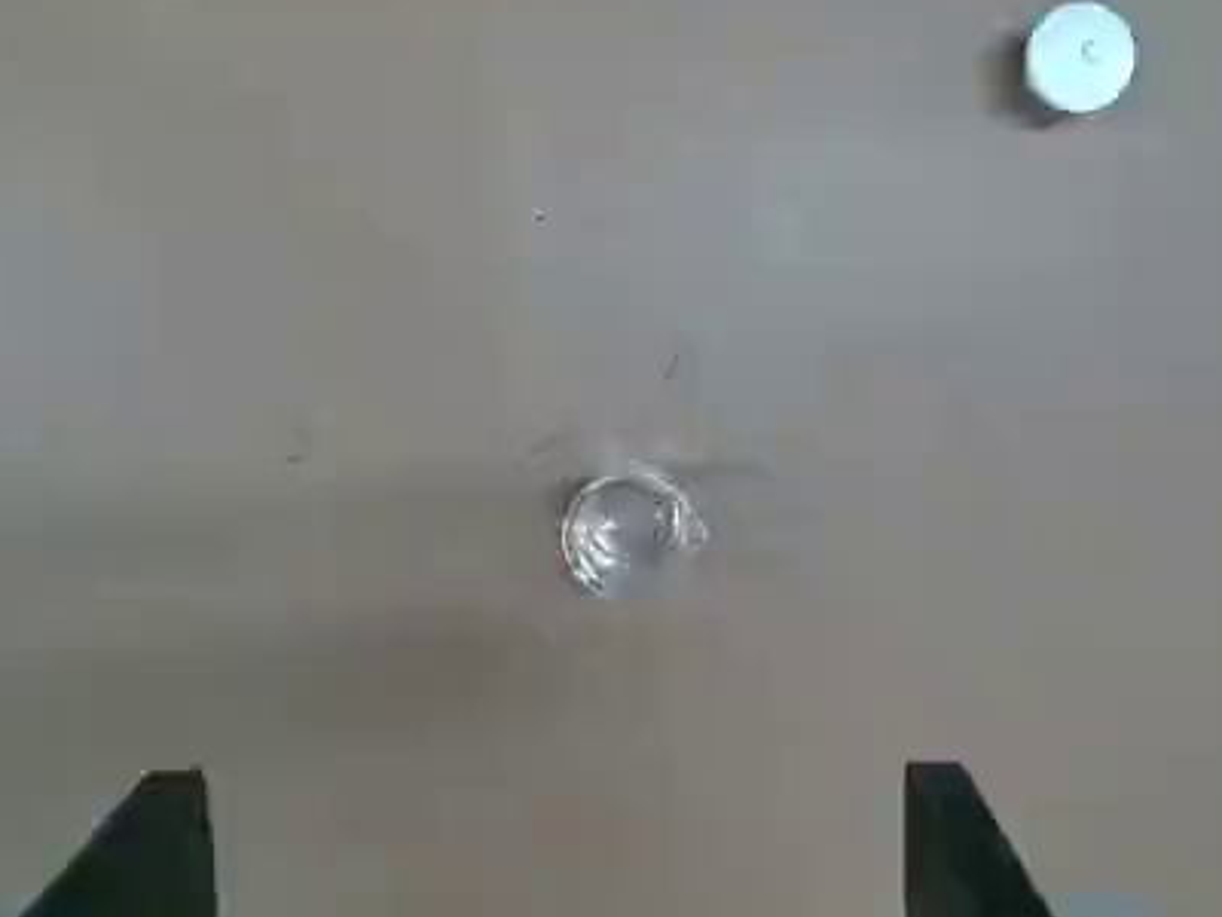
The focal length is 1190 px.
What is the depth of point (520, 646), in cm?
60.7
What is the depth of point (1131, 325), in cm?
59.7
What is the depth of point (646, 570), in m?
0.60
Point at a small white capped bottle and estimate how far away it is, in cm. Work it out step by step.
Location: (1076, 53)
Opposite edges: (1021, 58), (1137, 58)
Size in the image = 1137 - 1021 = 116 px
Real size ≈ 5.4 cm
Depth = focal length × real size / size in the image = 1190 × 5.4 / 116 = 55.4 cm
